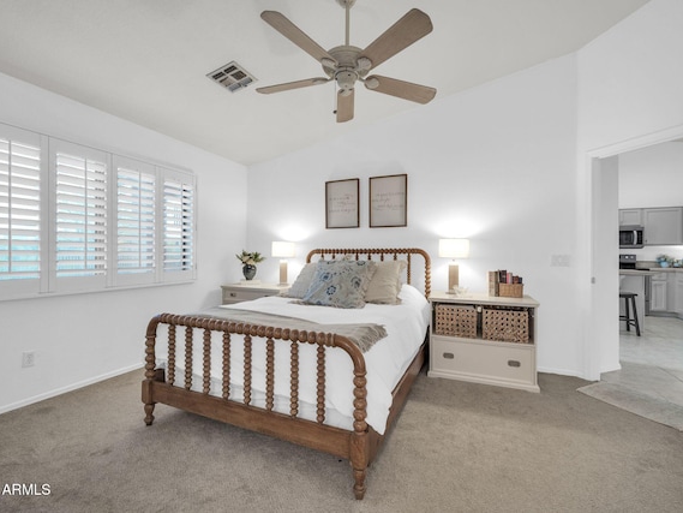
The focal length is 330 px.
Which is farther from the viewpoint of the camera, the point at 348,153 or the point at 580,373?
the point at 348,153

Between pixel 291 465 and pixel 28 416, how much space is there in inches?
81.5

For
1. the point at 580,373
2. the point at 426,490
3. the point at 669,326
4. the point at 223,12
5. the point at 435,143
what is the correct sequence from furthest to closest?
the point at 669,326
the point at 435,143
the point at 580,373
the point at 223,12
the point at 426,490

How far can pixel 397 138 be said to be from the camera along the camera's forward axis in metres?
3.95

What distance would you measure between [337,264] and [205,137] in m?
2.19

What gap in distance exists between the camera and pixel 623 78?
277cm

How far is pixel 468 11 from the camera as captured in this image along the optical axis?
2.46m

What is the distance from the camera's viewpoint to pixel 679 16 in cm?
236

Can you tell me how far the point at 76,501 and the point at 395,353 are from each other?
70.9 inches

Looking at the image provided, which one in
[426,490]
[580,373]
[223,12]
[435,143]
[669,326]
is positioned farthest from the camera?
[669,326]

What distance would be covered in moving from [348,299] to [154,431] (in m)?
1.69

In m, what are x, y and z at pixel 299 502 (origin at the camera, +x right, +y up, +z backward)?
(-0.20, -1.20, -1.60)

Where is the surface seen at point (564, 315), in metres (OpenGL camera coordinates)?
(2.26, -0.59, -3.25)

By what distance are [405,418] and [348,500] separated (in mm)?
884

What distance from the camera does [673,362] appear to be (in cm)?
346

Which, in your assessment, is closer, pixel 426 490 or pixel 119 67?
pixel 426 490

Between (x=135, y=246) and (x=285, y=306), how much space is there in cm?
174

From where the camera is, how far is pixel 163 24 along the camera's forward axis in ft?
7.28

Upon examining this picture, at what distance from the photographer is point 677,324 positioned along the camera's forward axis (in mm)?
5212

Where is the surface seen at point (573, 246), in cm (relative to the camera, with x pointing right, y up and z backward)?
(231, 10, -321)

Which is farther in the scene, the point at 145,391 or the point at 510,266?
the point at 510,266

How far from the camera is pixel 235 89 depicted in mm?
3019

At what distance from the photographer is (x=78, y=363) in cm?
296
